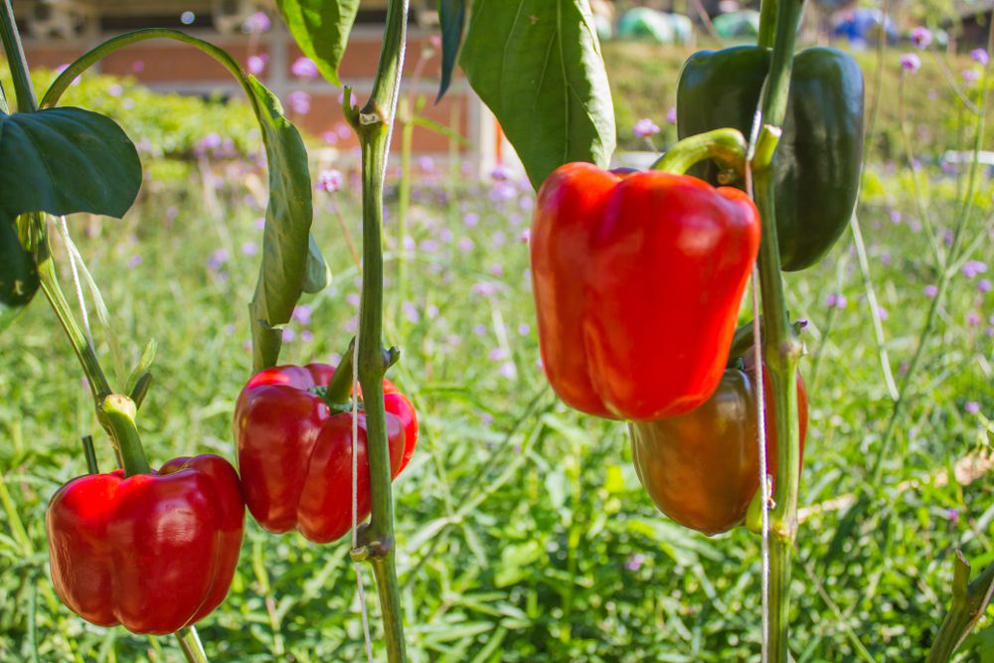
**Question:** In this picture, how far from the camera is the pepper stem at (705,150)?
**Answer:** 55 cm.

**Question:** What's the camera's distance to the red bell pepper at (638,286)?
**Answer:** 54 cm.

**Question:** Is the large green leaf at (283,198) at less than 27 cm from the camera?
**Answer:** No.

**Question:** Work out how far the pepper stem at (705,150) is from the red bell pepper at (638,286).
**Answer:** 6 cm.

**Question:** What's farther from the viewpoint: the point at (726,254) or the point at (76,532)?
**Answer:** The point at (76,532).

